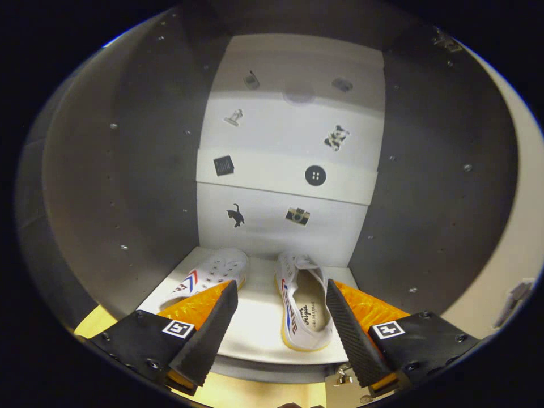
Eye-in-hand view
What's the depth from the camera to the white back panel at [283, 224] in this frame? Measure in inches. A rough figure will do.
Its depth is about 13 in.
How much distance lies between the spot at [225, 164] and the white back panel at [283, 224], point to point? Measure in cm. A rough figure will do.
Roughly 17 cm.
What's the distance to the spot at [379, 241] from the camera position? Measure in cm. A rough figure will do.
Maybe 25 cm.
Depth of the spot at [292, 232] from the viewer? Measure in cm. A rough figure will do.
Somewhere near 34 cm.
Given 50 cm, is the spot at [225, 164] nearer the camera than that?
Yes.
